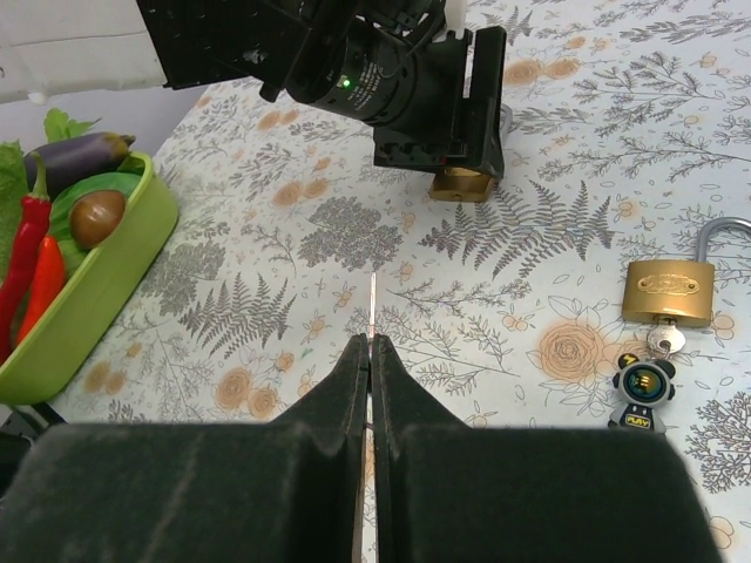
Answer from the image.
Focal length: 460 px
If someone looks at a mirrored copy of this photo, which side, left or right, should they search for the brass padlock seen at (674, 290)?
left
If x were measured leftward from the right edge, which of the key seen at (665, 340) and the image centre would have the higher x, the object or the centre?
the centre
